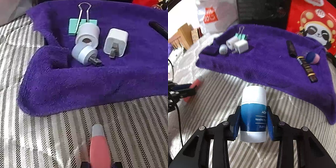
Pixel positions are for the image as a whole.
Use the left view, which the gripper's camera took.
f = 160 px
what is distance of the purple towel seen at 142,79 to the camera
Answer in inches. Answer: 6.0
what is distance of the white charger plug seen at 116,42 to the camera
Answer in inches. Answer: 7.9
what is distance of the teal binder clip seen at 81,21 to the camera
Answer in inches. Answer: 9.4
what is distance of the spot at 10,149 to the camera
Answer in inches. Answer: 4.9
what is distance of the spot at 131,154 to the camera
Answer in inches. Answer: 5.0
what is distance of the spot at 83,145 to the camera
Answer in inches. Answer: 5.2
